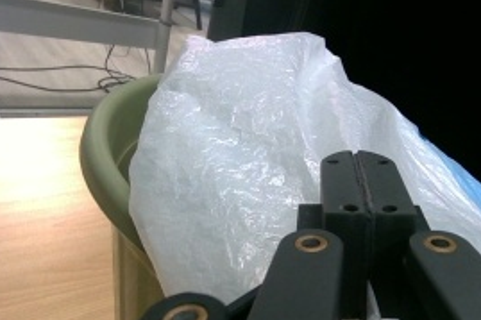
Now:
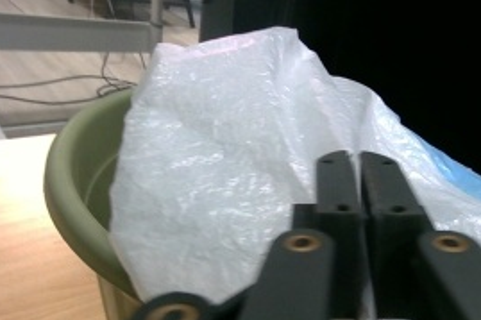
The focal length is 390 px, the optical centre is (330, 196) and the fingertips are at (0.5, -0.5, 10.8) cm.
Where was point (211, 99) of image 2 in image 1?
[234, 87]
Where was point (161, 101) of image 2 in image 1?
[185, 85]
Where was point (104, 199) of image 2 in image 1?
[126, 171]
